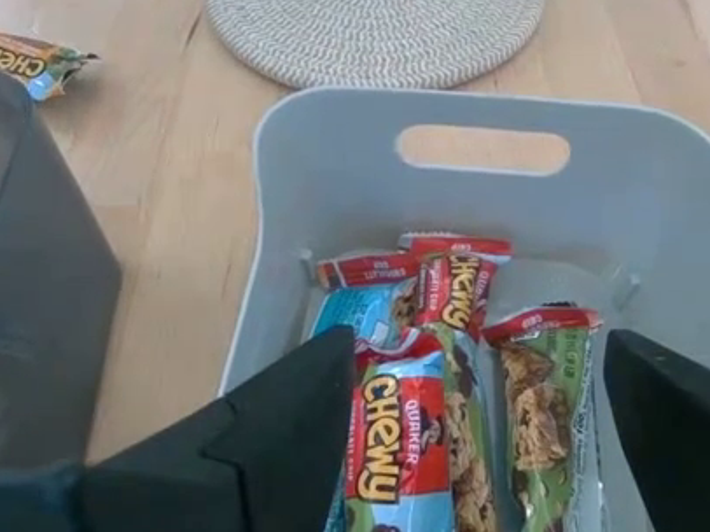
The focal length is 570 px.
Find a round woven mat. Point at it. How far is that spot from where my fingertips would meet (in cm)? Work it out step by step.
Where the fingertips would meet: pixel (483, 366), depth ≈ 10.9 cm
Round woven mat: pixel (376, 7), depth ≈ 31.6 cm
Ahead = object depth − fingertip depth = 31.6 − 10.9 = 20.7 cm
Right of the fingertips ≈ -3.9 cm
Down from the fingertips ≈ -16.5 cm
Straight-line distance = √(ahead² + right² + down²) = √(20.7² + (-3.9)² + (-16.5)²) = 26.8 cm
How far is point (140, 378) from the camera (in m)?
0.204
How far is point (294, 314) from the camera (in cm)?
20.5
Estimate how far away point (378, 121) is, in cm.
18.3
